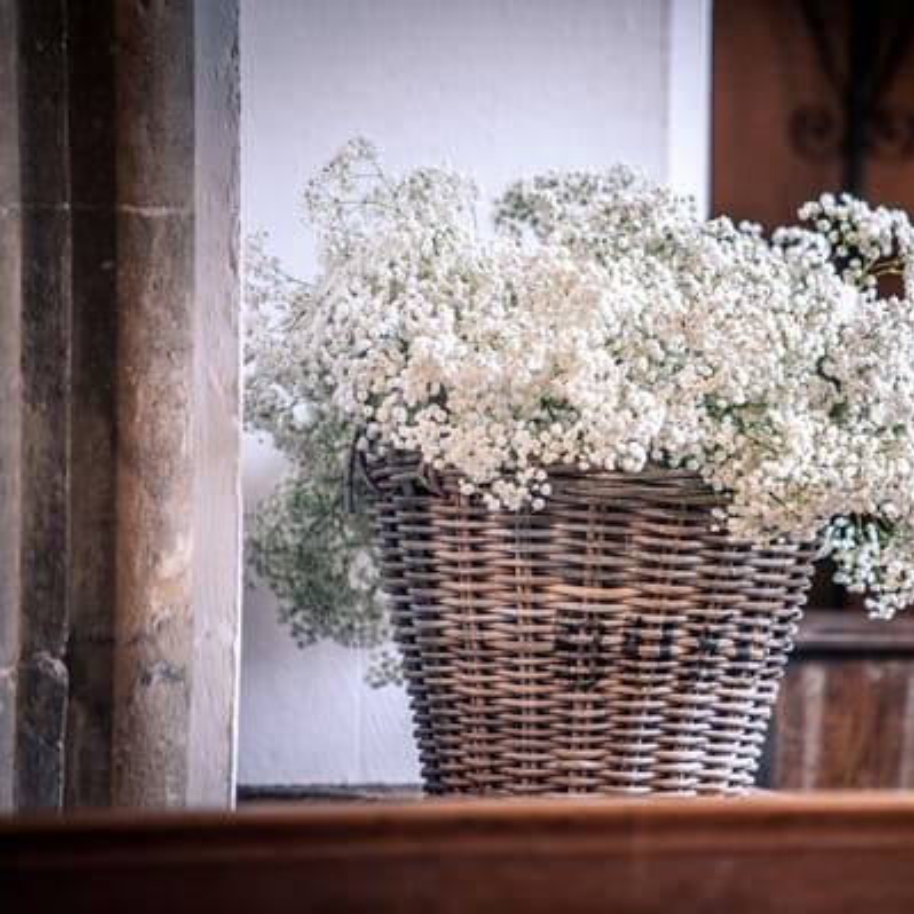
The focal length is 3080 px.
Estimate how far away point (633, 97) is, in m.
3.223
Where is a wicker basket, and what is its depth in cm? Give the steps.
Location: (582, 633)
Edges: (385, 587), (779, 674)
Size in the image = √((779 - 385)² + (674 - 587)²) = 403 px
Physical size ≈ 35.1 cm
Distance from the camera = focal length · physical size / size in the image = 3080 · 35.1 / 403 = 268.3 cm
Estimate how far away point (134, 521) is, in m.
2.661
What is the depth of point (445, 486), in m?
2.648
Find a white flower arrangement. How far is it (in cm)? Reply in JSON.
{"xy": [647, 374], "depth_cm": 263.7}
